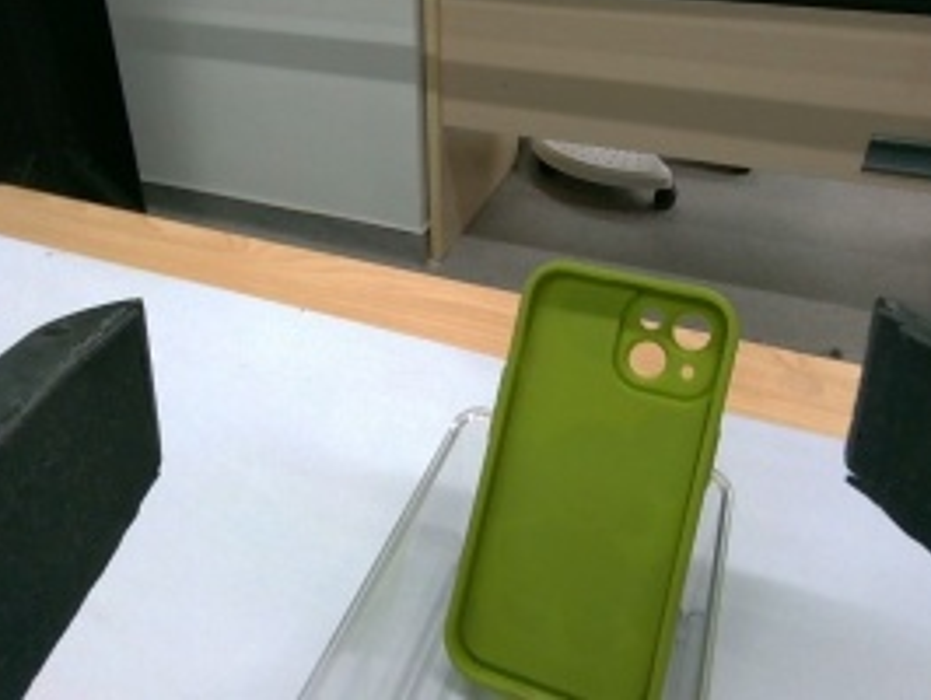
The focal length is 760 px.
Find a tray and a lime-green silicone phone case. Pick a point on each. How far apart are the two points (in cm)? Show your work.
Tray: pixel (383, 659), depth ≈ 28.1 cm
Lime-green silicone phone case: pixel (603, 428), depth ≈ 26.9 cm
Gap in the image plane ≈ 11.8 cm
Depth gap = 28.1 - 26.9 = 1.2 cm
Total distance = sqrt(gap in the image plane^2 + depth gap^2) = sqrt(11.8^2 + 1.2^2) = 11.9 cm
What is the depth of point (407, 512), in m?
0.311
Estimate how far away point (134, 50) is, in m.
1.732
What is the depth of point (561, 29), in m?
1.359
